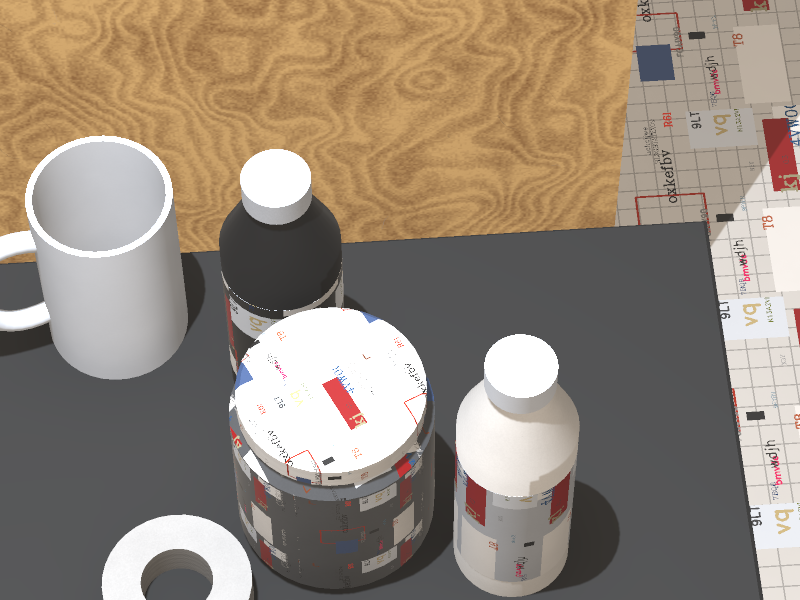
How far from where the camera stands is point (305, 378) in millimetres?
1245

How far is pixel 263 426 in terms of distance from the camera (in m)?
1.233

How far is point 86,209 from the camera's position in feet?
4.455

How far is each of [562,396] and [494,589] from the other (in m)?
0.129

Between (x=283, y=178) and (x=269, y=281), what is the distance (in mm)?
50

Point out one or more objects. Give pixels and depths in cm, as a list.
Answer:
- jar [333, 448]: 122.7 cm

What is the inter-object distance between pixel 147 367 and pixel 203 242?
1.788 ft

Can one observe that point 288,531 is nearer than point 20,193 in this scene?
Yes

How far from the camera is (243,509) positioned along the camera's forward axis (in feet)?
4.259

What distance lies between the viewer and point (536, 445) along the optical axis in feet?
3.966

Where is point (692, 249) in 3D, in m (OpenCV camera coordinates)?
(0.140, -0.024, 1.408)

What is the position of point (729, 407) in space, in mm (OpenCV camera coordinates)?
(153, 50, 1362)

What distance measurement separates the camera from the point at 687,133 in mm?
2280

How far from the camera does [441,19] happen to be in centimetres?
172.7

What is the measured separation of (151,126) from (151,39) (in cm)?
8.7

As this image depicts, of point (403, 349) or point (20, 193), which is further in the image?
point (20, 193)

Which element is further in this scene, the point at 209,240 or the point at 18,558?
the point at 209,240

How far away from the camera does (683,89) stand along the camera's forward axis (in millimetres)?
2303
